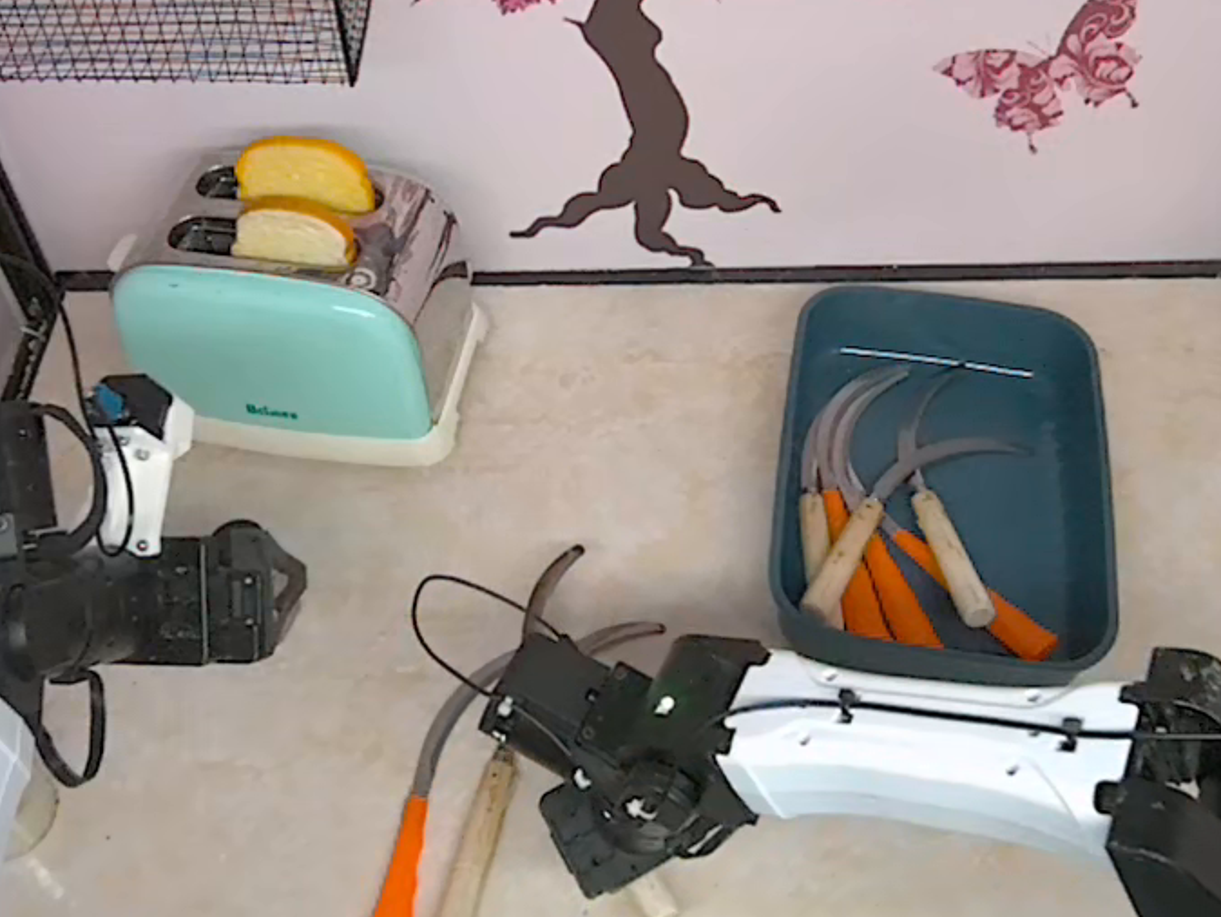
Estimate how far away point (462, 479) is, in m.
1.094
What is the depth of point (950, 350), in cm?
115.3
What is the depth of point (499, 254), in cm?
126.8
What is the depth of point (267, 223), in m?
0.993
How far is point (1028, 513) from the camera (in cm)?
104.3
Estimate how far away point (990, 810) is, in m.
0.527
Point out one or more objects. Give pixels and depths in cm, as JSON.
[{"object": "wooden handle sickle", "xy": [816, 499], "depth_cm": 105.4}, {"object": "pale bread slice", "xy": [296, 231], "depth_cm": 99.3}, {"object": "yellow bread slice", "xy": [269, 165], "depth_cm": 102.8}]
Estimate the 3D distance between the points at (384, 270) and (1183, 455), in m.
0.685
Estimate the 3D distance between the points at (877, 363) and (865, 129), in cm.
21.0
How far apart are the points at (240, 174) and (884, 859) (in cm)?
69.5
